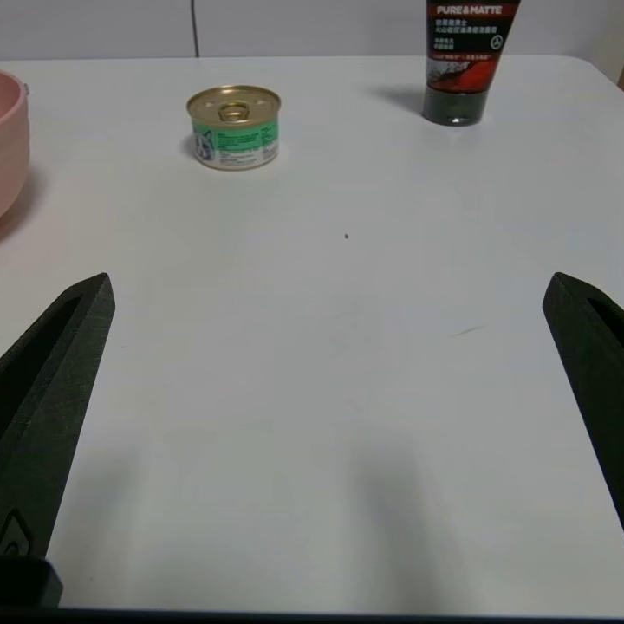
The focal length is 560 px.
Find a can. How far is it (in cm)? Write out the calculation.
Position in the image: (233, 109)
Edges: (192, 127), (278, 127)
Span in the image = 278 − 192 = 86 px
Actual span ≈ 5.9 cm
Depth = focal length × actual span / span in the image = 560 × 5.9 / 86 = 38.4 cm
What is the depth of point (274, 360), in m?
0.26
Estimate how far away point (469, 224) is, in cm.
34.0
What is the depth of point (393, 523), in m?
0.20
